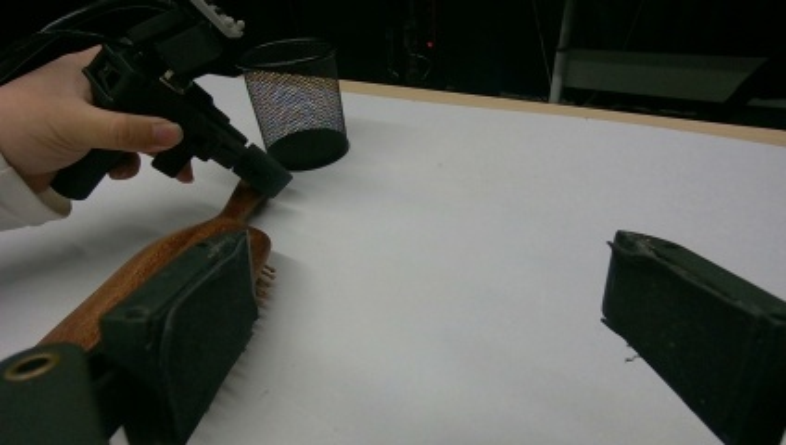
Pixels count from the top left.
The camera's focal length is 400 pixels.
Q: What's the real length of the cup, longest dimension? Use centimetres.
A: 12.6
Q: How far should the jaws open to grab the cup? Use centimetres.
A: 7.5
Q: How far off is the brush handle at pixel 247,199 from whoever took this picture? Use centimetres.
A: 31.1
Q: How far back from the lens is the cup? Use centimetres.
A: 32.3
